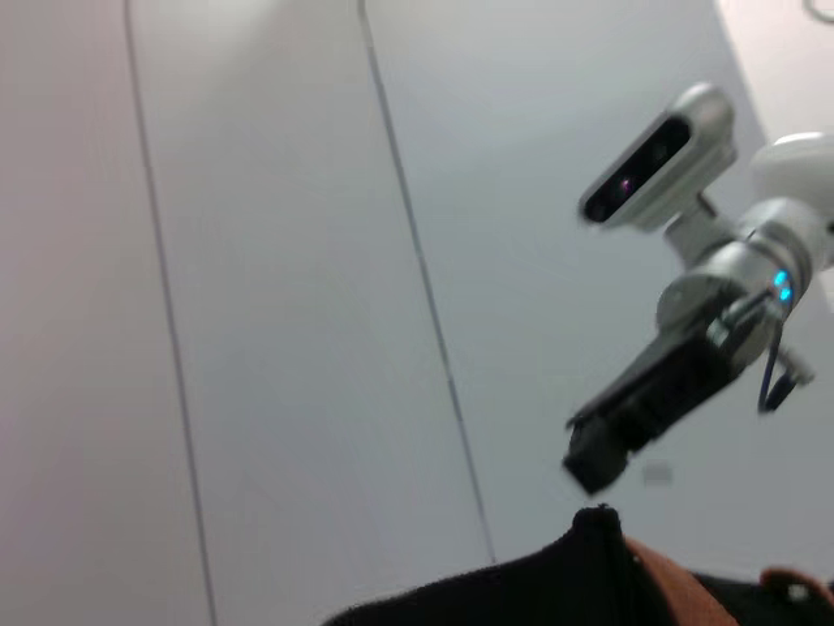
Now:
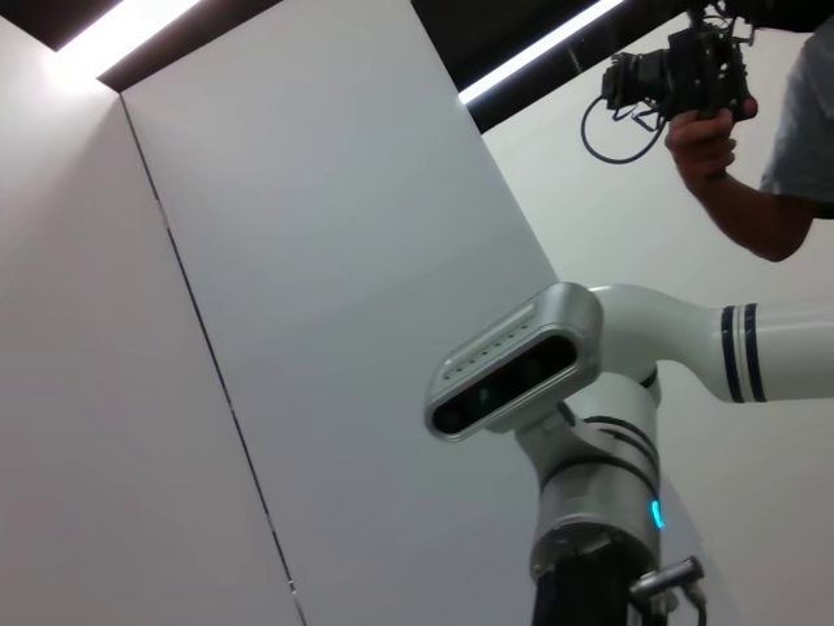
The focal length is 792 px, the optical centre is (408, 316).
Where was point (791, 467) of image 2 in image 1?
out of view
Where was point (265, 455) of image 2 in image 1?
[439, 273]
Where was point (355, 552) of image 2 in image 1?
[512, 368]
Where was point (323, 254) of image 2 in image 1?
[515, 82]
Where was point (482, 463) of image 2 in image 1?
[647, 300]
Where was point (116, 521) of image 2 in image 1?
[307, 306]
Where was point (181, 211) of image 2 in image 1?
[384, 33]
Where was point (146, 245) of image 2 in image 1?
[349, 65]
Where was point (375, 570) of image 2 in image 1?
[530, 386]
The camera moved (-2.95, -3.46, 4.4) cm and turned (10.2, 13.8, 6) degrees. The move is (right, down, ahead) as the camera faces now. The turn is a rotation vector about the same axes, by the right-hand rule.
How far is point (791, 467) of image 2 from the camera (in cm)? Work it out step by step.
In image 1: out of view, so can't triangulate
Depth ≈ 164.8 cm
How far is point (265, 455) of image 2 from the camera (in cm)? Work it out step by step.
In image 1: (439, 273)
Lens distortion: small
With the camera's turn undone = (439, 273) rotated by (-10.2, -13.8, -6) degrees = (248, 423)
Parallax in y = 423 - 455 = -32 px
Pixels from centre = 423 - 316 = 107 px
Depth = (focal length * move down - pixels from centre * move ahead) / parallax = (792 * (-3.46) - 107 * 4.4) / (-32) = (-2740.32 - 470.8) / (-32) = -3211.12 / (-32) = 100.3 cm
